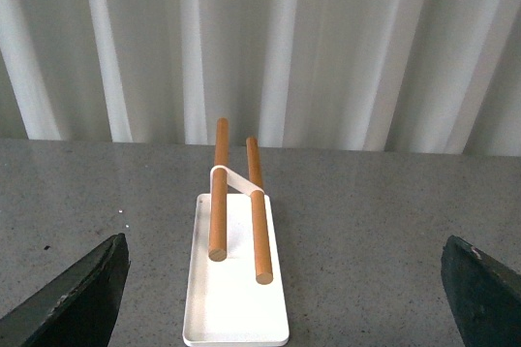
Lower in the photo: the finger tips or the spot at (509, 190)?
The finger tips.
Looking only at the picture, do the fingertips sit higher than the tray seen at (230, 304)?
Yes.
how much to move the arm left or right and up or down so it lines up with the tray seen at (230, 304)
2.4 cm to the left and 26.7 cm down.
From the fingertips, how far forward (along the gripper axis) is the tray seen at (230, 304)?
Around 21.2 cm.
